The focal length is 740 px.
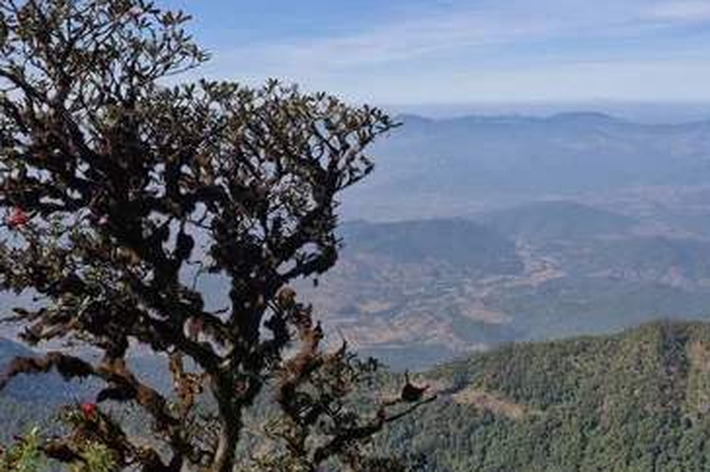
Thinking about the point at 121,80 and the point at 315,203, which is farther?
the point at 315,203

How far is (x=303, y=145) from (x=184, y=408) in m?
4.47

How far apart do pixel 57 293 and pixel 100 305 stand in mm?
573

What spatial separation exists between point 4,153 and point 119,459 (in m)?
4.27

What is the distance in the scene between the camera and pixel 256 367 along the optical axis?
35.5 feet

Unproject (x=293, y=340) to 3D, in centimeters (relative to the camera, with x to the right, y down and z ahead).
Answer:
(-101, 171, 1216)

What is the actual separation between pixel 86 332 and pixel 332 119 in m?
4.98

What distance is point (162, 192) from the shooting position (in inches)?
410

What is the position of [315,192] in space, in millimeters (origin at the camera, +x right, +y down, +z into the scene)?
(-640, -695, 11761)

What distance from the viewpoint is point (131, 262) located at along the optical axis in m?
9.83

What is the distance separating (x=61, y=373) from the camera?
9.77 meters

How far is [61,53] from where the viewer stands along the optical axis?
873cm

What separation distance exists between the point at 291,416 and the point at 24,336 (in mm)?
4461

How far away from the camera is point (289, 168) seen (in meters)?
11.7

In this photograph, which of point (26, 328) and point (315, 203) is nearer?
point (26, 328)

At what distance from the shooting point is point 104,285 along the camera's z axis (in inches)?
355

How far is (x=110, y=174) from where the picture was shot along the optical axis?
926cm

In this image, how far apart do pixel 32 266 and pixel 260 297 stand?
10.9ft

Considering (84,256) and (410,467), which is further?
(410,467)

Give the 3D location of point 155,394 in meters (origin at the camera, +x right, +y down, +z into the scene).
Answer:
(-2.88, 2.29, 10.61)

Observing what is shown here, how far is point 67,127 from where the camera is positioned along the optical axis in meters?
8.91
